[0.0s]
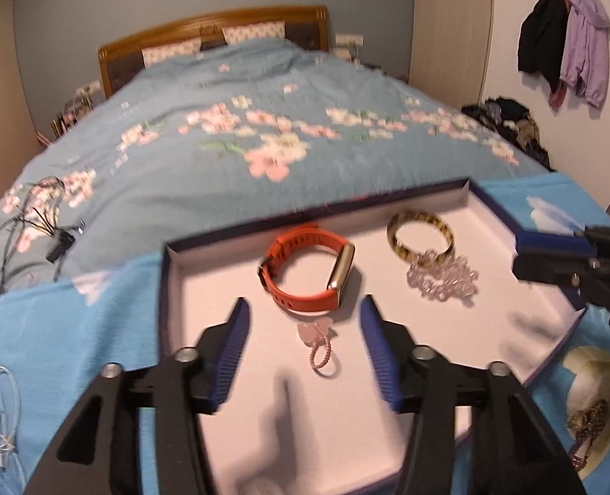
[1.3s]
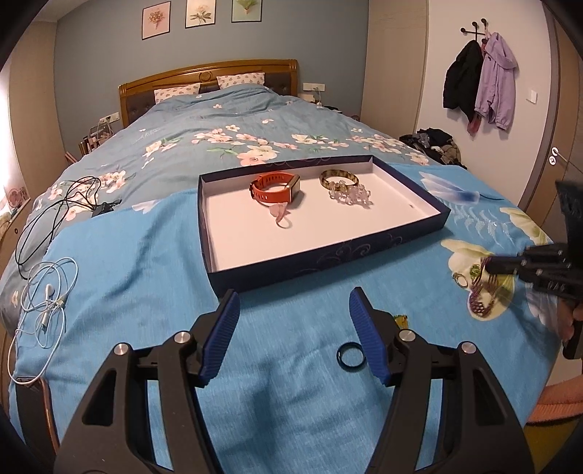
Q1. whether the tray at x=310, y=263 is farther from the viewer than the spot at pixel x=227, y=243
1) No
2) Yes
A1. 1

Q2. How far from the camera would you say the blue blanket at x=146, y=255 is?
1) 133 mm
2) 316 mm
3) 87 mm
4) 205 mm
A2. 4

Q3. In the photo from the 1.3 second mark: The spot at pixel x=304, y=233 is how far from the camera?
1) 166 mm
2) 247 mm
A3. 2

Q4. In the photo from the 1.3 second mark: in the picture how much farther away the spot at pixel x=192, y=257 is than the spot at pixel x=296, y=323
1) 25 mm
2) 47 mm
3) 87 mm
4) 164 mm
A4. 2

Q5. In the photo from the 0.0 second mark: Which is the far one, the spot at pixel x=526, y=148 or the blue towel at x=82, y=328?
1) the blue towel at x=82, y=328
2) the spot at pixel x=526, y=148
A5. 2

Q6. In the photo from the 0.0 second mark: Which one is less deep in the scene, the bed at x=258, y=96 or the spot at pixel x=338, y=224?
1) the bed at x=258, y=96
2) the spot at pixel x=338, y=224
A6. 2

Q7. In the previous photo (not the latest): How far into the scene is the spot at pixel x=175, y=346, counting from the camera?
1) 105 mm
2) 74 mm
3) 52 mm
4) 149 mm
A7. 4

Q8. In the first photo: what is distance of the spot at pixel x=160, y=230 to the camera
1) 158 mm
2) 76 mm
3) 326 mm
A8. 3

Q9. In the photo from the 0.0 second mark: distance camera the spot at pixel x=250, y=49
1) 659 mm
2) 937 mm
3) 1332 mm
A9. 3

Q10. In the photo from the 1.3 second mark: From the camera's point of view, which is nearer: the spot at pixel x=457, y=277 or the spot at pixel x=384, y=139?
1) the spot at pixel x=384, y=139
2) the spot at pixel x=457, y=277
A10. 2

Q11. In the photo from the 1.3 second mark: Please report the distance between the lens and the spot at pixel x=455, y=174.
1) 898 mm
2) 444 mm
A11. 2

